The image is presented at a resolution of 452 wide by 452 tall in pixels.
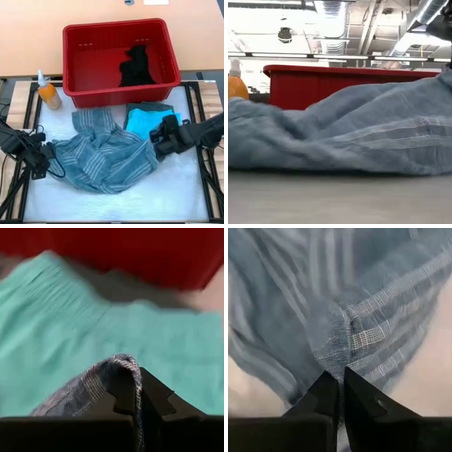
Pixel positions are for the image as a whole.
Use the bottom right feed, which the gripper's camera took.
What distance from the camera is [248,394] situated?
252 millimetres

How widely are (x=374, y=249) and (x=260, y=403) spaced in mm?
233

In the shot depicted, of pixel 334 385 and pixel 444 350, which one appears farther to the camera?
pixel 444 350

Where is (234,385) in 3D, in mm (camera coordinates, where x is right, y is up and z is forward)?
(-138, -60, 250)

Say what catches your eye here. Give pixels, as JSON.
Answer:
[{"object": "striped shirt", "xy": [343, 302]}]

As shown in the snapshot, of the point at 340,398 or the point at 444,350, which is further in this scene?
the point at 444,350

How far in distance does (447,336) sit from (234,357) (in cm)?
26.4

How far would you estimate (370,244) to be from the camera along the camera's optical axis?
226mm

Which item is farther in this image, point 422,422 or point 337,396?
point 337,396

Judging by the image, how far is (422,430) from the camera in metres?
0.036

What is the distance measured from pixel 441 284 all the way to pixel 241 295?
9.11 inches

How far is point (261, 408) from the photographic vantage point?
0.834 feet

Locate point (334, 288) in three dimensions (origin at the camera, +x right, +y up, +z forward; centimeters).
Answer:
(-0.7, 5.7, 22.6)

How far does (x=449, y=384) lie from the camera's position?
0.259m

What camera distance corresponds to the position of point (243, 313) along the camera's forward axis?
236 millimetres

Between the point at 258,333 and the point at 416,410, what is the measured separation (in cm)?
22.0

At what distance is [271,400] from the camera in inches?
9.97

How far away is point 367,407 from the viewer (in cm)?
6.4
